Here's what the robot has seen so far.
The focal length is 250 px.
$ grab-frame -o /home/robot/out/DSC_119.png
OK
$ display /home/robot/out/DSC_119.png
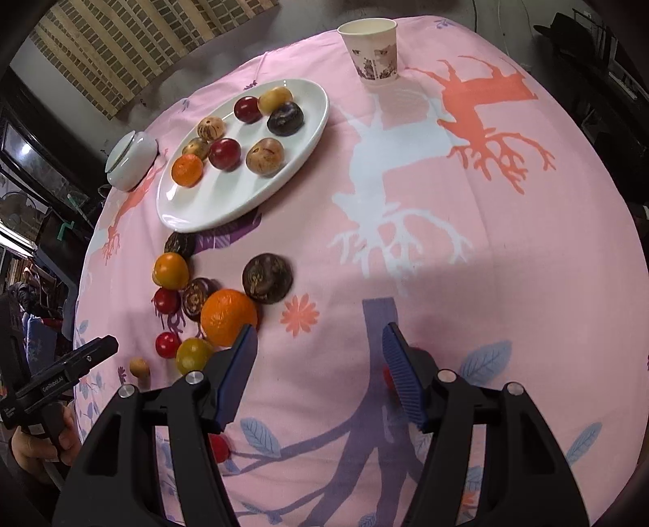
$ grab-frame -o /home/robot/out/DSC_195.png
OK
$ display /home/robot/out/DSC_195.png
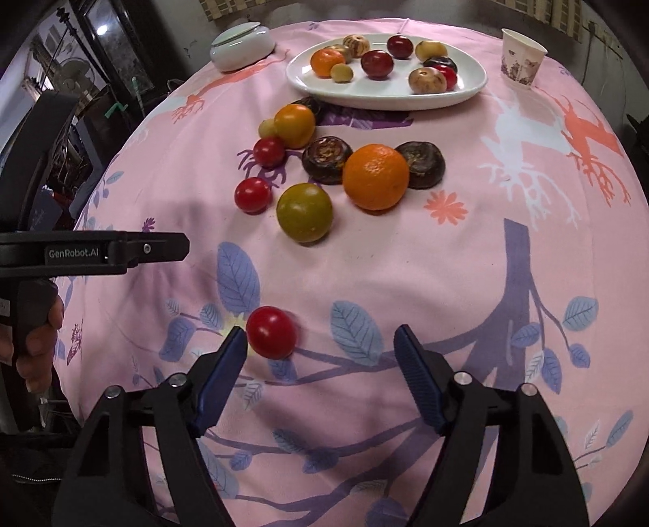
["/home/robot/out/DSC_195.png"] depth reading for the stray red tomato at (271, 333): 13.5cm
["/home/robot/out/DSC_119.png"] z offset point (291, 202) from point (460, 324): 8.5cm
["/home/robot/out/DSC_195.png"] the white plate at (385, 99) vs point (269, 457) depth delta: 6.0cm
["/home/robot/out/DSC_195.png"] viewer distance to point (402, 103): 18.3cm
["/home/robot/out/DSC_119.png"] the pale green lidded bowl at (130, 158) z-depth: 36.2cm
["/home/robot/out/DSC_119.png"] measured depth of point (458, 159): 18.1cm
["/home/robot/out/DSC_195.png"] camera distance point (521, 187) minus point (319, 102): -6.9cm
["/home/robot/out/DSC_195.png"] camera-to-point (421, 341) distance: 13.7cm
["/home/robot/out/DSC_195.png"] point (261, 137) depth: 22.4cm
